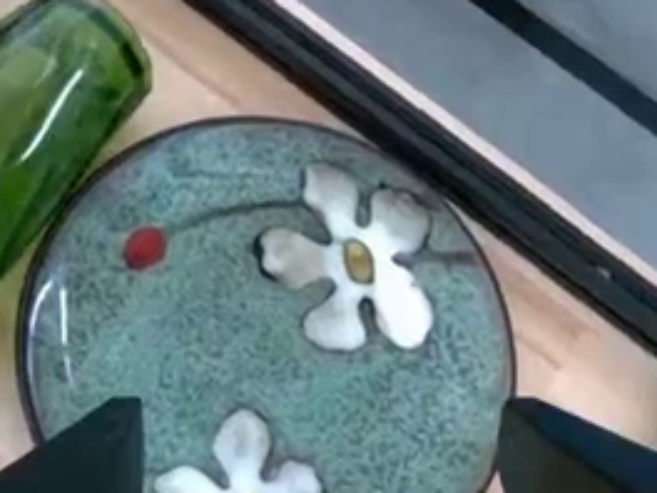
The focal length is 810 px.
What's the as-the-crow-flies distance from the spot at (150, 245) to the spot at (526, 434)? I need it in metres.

0.276

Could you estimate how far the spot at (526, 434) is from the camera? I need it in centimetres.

10.0

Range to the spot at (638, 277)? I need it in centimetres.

41.4

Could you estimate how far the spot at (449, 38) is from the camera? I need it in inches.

61.6

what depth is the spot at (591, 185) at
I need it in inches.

59.7

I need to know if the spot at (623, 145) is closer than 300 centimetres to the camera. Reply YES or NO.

YES

